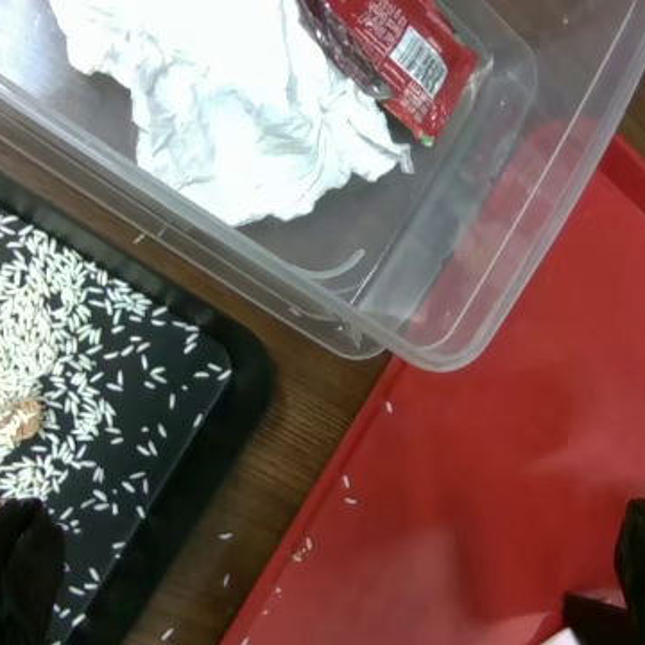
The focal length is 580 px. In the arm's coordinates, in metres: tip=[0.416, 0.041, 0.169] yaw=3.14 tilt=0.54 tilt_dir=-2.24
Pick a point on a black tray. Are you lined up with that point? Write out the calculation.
Black tray: pixel (208, 420)
Spot straight below the gripper: (199, 382)
Gap right in the image: about 0.004 m
Gap up in the image: about -0.018 m
Image right, in the arm's axes = (cos(yaw), sin(yaw)) = (cos(3.14), sin(3.14)) = (-1.000, 0.002)
Image up, in the arm's axes = (-sin(yaw), cos(yaw)) = (-0.002, -1.000)
Move = gap right * image right + gap up * image up = 0.004 * (-1.000, 0.002) + (-0.018) * (-0.002, -1.000) = (-0.004, 0.018) m
New position = tip + move = (0.416, 0.041) + (-0.004, 0.018) = (0.412, 0.059) m
Length of the move = sqrt((-0.004)^2 + 0.018^2) = 0.018 m
Lined up (within 0.02 m)? 0.018 < 0.02, so yes
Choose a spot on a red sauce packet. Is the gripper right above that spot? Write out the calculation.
Red sauce packet: pixel (400, 29)
Spot straight below the gripper: (199, 382)
Gap right in the image: about 0.086 m
Gap up in the image: about 0.161 m
Image right, in the arm's axes = (cos(yaw), sin(yaw)) = (cos(3.14), sin(3.14)) = (-1.000, 0.002)
Image up, in the arm's axes = (-sin(yaw), cos(yaw)) = (-0.002, -1.000)
Move = gap right * image right + gap up * image up = 0.086 * (-1.000, 0.002) + 0.161 * (-0.002, -1.000) = (-0.086, -0.161) m
New position = tip + move = (0.416, 0.041) + (-0.086, -0.161) = (0.330, -0.120) m
Length of the move = sqrt((-0.086)^2 + (-0.161)^2) = 0.183 m
Lined up (within 0.02 m)? 0.183 >= 0.02, so no
